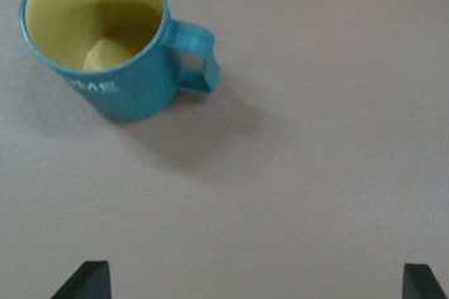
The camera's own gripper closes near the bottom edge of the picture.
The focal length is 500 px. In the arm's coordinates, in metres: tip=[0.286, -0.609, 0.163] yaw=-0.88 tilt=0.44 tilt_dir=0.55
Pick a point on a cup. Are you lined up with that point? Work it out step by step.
Cup: at (97, 22)
Where the gripper would land: (256, 289)
Error right in the picture: about -0.116 m
Error up in the picture: about 0.181 m
Picture right, in the arm's axes = (cos(yaw), sin(yaw)) = (cos(-0.88), sin(-0.88)) = (0.637, -0.771)
Picture up, in the arm's axes = (-sin(yaw), cos(yaw)) = (0.771, 0.637)
Move = error right * picture right + error up * picture up = -0.116 * (0.637, -0.771) + 0.181 * (0.771, 0.637) = (0.066, 0.205) m
New position = tip + move = (0.286, -0.609) + (0.066, 0.205) = (0.352, -0.404) m
Distance to move = sqrt(0.066^2 + 0.205^2) = 0.215 m
Lined up (within 0.02 m)? 0.215 >= 0.02, so no
